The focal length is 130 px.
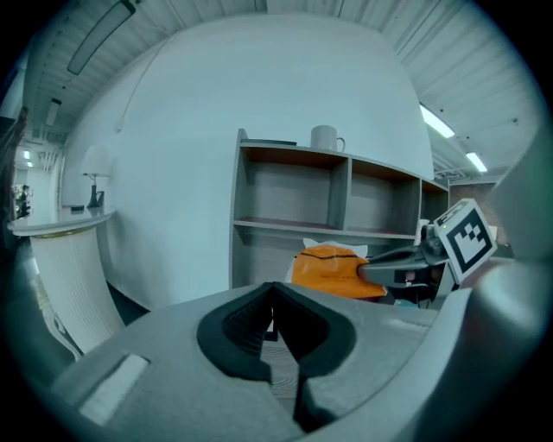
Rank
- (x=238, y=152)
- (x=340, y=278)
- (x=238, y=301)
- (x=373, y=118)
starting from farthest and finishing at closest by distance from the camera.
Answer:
(x=373, y=118), (x=238, y=152), (x=340, y=278), (x=238, y=301)

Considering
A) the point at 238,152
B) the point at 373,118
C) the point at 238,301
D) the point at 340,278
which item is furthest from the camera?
the point at 373,118

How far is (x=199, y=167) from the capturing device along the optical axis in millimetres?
457

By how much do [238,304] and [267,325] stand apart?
5.4cm

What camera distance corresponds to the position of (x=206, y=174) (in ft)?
1.50

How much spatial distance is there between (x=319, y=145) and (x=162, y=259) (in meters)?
0.82

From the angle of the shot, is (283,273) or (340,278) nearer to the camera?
(340,278)

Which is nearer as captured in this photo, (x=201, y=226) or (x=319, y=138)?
(x=319, y=138)

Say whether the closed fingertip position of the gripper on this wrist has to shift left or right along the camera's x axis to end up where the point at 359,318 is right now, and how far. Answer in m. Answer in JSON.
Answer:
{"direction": "right", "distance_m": 0.034}

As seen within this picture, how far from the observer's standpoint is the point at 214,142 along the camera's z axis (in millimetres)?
443

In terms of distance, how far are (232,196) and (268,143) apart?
171mm

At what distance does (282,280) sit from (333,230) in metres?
0.29

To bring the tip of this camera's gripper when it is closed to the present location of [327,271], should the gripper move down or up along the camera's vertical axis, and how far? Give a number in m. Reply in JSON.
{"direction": "down", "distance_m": 0.024}

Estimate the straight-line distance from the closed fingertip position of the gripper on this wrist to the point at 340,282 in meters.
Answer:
0.11

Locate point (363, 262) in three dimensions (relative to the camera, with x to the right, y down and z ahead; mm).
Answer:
(142, 69, 182)

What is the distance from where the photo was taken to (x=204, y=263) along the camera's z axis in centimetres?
49.8

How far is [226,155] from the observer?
447 millimetres

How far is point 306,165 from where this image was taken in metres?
0.43

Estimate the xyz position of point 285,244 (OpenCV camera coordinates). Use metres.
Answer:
(0.039, 0.094, 0.478)

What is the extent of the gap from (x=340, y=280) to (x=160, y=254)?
2.449 feet

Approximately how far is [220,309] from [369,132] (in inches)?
26.85

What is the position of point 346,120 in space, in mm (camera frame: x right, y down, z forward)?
(284, -398, 410)

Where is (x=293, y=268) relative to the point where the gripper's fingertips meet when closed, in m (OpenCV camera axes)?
(0.019, 0.021, 0.077)

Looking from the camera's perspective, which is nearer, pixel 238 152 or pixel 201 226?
pixel 238 152

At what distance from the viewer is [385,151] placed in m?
0.41

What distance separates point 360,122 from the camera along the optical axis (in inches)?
15.98

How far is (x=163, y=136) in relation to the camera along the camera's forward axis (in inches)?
17.62
